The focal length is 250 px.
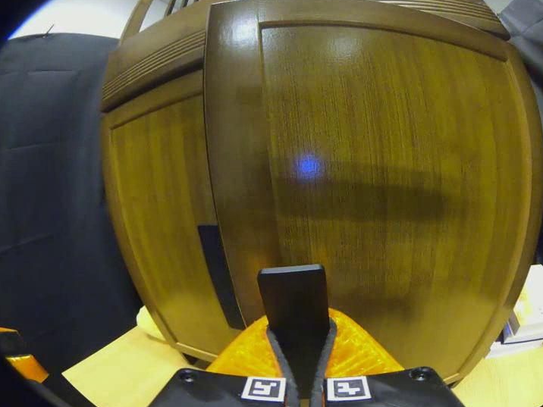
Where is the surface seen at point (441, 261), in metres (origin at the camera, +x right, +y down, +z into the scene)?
(0.142, 0.056, 0.163)

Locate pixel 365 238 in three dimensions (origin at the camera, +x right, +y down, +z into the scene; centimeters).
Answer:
(7.2, 3.1, 17.5)

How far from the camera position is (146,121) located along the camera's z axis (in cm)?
26.5

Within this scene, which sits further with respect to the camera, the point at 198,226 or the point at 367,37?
the point at 198,226

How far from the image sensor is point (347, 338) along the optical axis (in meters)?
0.096

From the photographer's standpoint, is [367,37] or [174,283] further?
[174,283]

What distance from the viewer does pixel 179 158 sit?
258mm

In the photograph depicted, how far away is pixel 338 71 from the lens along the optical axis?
149 mm

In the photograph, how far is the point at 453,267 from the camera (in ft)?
0.527

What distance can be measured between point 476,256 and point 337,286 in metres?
0.132

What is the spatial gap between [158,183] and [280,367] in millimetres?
267

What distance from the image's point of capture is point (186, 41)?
0.221 metres

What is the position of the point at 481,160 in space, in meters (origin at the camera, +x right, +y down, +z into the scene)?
(0.162, -0.041, 0.135)

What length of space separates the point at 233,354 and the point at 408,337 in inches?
8.02

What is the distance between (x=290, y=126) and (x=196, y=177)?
0.439 ft

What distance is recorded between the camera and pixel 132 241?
0.327 meters

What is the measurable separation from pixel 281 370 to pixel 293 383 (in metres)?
0.011

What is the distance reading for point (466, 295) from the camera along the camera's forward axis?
0.530 feet

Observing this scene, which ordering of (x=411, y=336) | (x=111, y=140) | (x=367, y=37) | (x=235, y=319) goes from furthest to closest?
(x=111, y=140) → (x=235, y=319) → (x=411, y=336) → (x=367, y=37)

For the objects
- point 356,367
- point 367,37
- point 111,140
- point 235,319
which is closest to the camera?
point 356,367

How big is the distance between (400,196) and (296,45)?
15.5cm

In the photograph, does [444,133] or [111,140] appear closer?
[444,133]

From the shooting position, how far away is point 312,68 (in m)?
0.152
